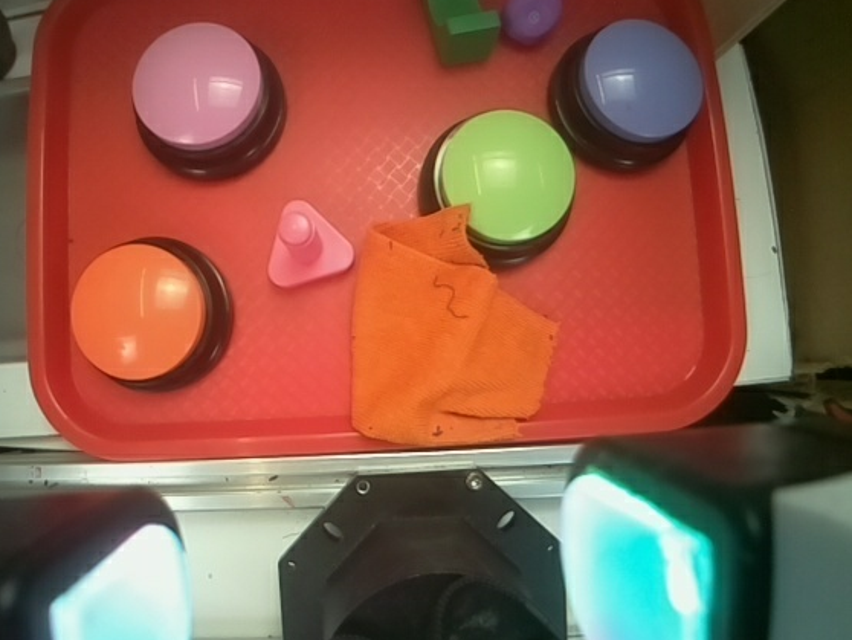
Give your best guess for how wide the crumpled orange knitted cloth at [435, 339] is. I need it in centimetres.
roughly 11.7 centimetres
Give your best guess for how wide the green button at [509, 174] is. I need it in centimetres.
roughly 8.1 centimetres
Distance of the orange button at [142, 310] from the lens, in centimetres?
roughly 25.4 centimetres
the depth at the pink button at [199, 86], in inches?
roughly 10.4 inches
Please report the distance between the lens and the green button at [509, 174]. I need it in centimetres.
roughly 26.1 centimetres
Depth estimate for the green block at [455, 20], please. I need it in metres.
roughly 0.280 metres
